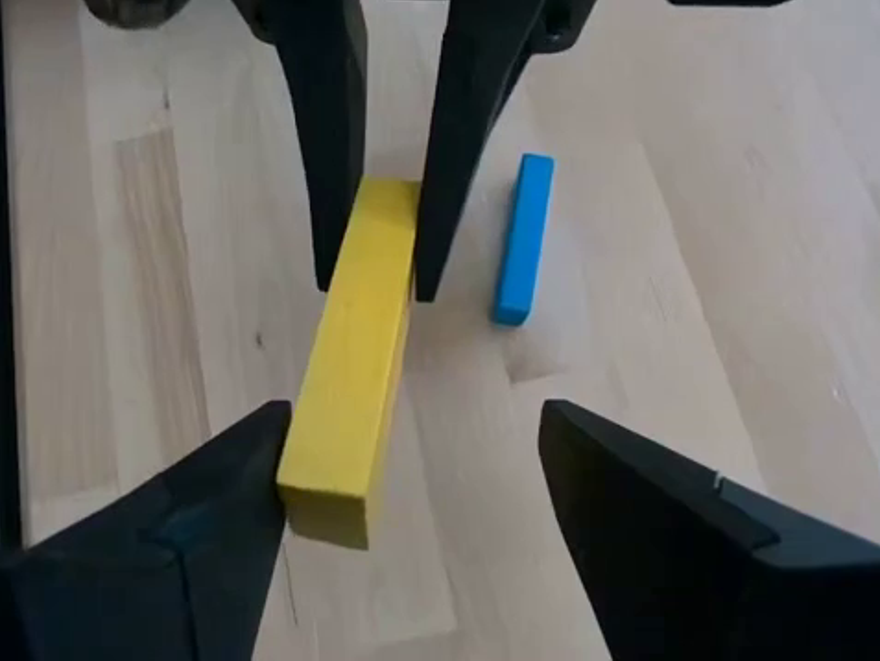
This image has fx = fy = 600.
### Side of the blue bar located at [521, 237] with respect to the end effector: left or right?
Right.

### How far should the end effector advance along its axis to be level with the blue bar located at [521, 237]? A rough figure will do. Write numbers in words.
One hundred sixty-eight millimetres.

